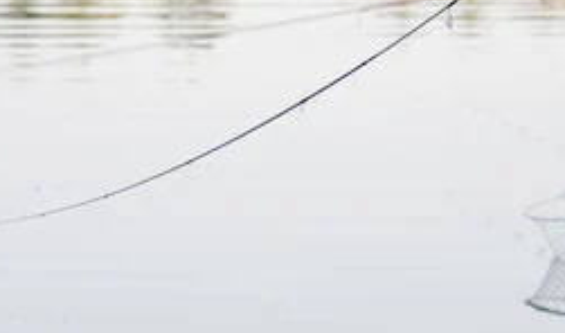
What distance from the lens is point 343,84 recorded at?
2798 cm

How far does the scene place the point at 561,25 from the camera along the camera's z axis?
31.8 meters

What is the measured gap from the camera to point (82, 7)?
33154 millimetres

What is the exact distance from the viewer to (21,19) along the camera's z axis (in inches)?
1264

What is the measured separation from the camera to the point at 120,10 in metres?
33.0

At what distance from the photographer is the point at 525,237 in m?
20.5

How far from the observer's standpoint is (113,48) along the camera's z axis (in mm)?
29852
